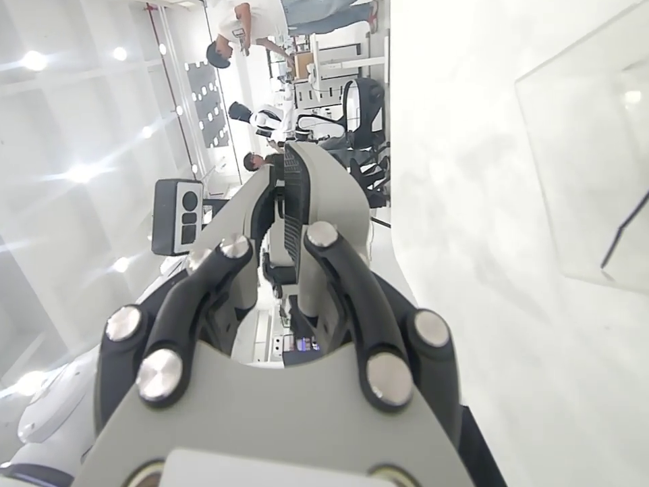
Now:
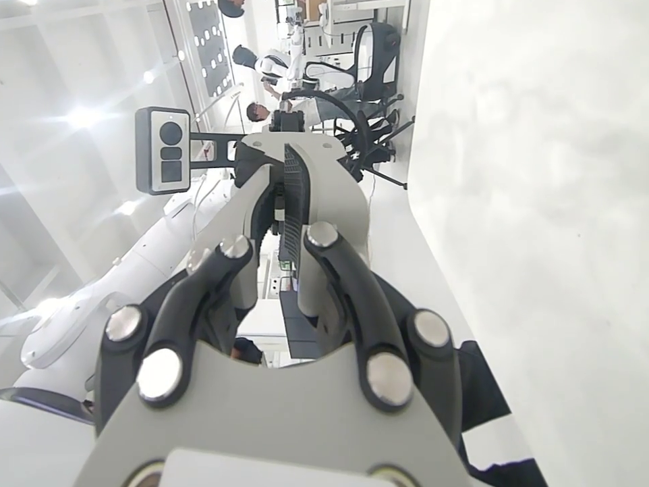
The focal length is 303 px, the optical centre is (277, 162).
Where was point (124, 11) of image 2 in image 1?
[126, 72]
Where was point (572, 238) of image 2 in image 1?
[511, 287]
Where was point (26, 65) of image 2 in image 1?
[29, 125]
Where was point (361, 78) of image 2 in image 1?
[350, 127]
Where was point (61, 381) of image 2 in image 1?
[58, 456]
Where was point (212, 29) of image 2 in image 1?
[209, 85]
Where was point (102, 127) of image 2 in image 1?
[99, 181]
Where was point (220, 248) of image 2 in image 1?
on the gripper
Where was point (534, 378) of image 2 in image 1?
[508, 421]
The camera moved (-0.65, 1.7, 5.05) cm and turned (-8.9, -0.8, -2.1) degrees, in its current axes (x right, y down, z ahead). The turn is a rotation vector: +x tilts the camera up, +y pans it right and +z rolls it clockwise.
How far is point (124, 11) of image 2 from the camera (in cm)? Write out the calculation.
Same point in image 1: (126, 72)
Lens distortion: small
With the camera's turn undone = (126, 72) rotated by (8.9, 0.8, 2.1) degrees = (126, 13)
Parallax in x = 126 − 124 = 2 px, too small to triangulate
Depth by eye ≈ 456.1 cm
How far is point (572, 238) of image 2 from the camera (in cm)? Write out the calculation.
Same point in image 1: (511, 287)
Lens distortion: small
With the camera's turn undone = (511, 287) rotated by (8.9, 0.8, 2.1) degrees = (502, 244)
Parallax in x = 502 − 572 = -70 px
Pixels from centre = 502 − 277 = 225 px
Depth = (focal length × move right − pixels from centre × move ahead) ÷ parallax = (303 × (-0.65) − 225 × 5.05) ÷ (-70) = (-196.95 − 1136.25) ÷ (-70) = -1333.2 ÷ (-70) = 19.0 cm
